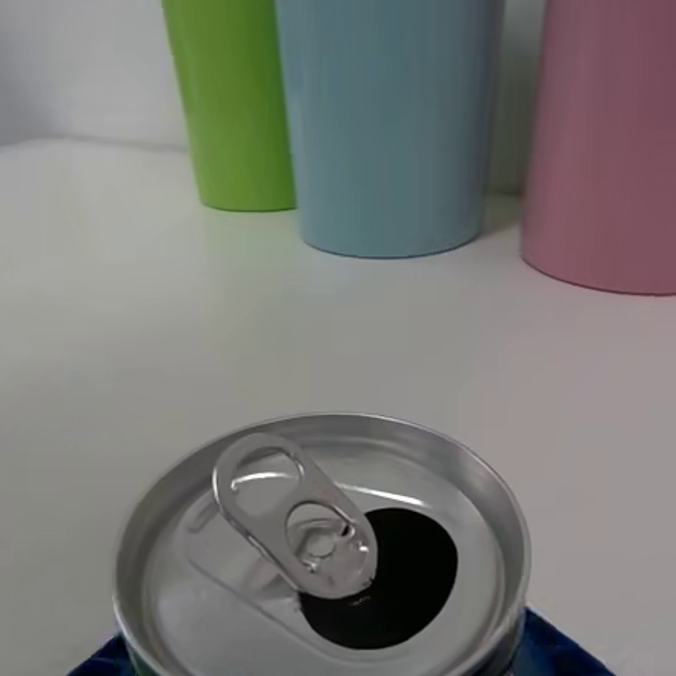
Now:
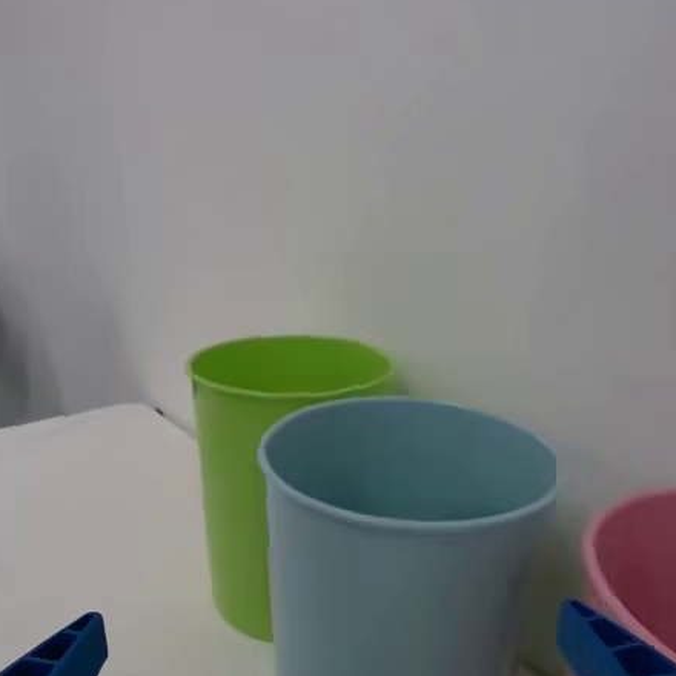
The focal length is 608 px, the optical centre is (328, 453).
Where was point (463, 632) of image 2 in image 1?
out of view
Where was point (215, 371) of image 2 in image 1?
out of view
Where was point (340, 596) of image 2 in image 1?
out of view
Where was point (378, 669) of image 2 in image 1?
[393, 42]
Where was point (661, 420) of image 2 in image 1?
out of view
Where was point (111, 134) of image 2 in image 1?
out of view
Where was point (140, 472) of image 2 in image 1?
[78, 169]
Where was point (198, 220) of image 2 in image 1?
out of view
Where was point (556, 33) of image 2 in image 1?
out of view
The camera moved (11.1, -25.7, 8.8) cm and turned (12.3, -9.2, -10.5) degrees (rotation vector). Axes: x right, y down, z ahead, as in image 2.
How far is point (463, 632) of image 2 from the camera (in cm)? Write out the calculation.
Match in image 1: out of view, so can't triangulate
Estimated depth ≈ 28.7 cm
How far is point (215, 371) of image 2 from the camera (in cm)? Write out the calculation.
Match in image 1: out of view, so can't triangulate
Estimated depth ≈ 51.1 cm
